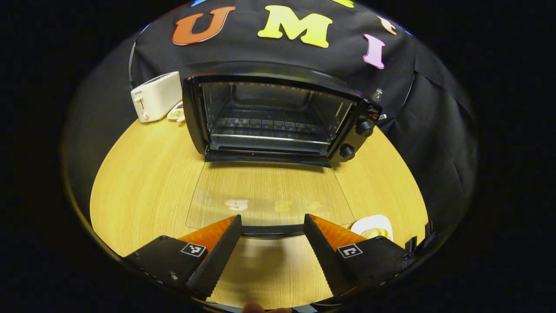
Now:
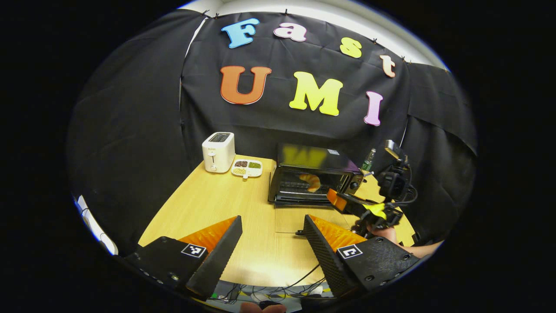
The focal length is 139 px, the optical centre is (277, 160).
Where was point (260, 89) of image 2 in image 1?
[219, 25]
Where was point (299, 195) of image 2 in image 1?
[254, 142]
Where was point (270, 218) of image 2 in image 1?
[199, 185]
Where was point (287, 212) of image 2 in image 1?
[231, 175]
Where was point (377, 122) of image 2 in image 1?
[380, 65]
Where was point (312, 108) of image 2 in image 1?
[291, 36]
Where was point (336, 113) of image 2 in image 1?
[325, 44]
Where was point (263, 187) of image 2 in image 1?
hidden
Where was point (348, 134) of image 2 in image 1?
[342, 69]
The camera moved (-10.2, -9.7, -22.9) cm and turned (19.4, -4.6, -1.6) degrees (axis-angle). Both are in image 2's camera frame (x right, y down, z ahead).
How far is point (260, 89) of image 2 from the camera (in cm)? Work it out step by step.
Match in image 1: (219, 25)
Lens distortion: too large to triangulate
Estimated depth ~ 69.4 cm
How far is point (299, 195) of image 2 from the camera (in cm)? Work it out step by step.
Match in image 1: (254, 142)
Lens distortion: too large to triangulate
Estimated depth ~ 48.7 cm
